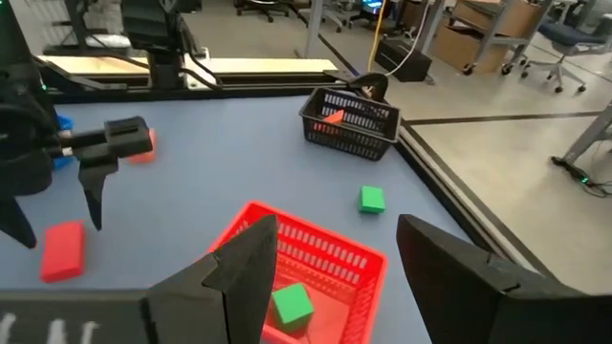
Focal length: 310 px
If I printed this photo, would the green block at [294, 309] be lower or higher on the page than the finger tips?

In the photo, the green block at [294, 309] appears lower than the finger tips.

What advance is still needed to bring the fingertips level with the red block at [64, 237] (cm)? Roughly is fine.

17 cm forward.

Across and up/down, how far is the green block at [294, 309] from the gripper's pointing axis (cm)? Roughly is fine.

Move the gripper 2 cm left and 15 cm down.

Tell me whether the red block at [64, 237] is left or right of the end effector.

Confirmed: left.

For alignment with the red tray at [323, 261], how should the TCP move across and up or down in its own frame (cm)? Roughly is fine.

The alignment correction needed for the red tray at [323, 261] in the tool frame is 1 cm right and 14 cm down.

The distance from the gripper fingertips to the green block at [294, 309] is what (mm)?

About 189 mm from the green block at [294, 309].

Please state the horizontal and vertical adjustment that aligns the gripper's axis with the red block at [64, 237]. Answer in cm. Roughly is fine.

To center the red block at [64, 237] on the tool axis, the gripper moves 25 cm left and 11 cm down.

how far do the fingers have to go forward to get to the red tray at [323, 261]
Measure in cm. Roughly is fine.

The red tray at [323, 261]: 18 cm.

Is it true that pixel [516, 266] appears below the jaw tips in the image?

Yes.

